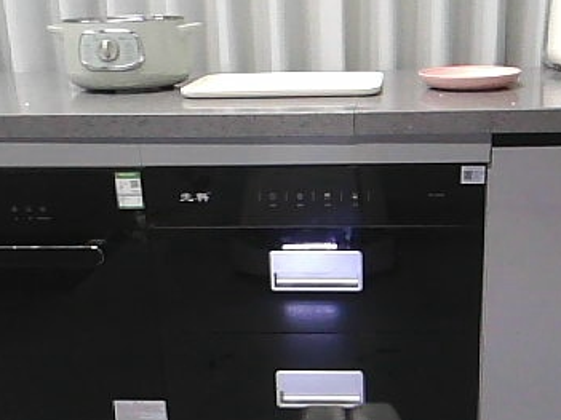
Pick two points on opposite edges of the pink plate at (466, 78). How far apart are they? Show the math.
Actual size ≈ 17.7 cm
Endpoints: (421, 78), (517, 78)
Size in pixels = 517 - 421 = 96 px
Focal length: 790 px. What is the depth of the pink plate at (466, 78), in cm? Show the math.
Depth = focal length * actual size / size in pixels = 790 * 17.7 / 96 = 145.7 cm
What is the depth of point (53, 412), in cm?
153.6
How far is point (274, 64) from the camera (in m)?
1.906
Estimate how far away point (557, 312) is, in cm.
140.1
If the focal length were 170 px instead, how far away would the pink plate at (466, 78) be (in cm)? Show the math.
Depth = focal length * actual size / size in pixels = 170 * 17.7 / 96 = 31.3 cm
